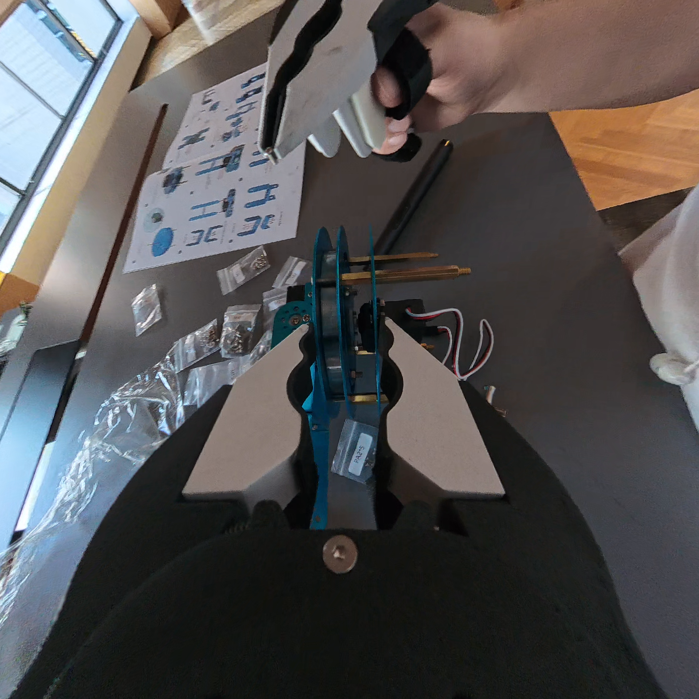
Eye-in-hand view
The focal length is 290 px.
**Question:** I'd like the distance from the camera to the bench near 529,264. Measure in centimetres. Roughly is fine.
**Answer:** 23 cm.

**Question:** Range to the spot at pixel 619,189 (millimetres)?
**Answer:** 1332 mm.

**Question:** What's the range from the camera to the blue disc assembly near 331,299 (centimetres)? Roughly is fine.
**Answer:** 14 cm.

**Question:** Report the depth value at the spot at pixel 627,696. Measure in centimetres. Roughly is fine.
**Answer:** 4 cm.

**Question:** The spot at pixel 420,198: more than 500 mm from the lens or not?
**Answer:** Nope.

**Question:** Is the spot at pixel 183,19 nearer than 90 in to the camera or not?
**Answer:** Nope.

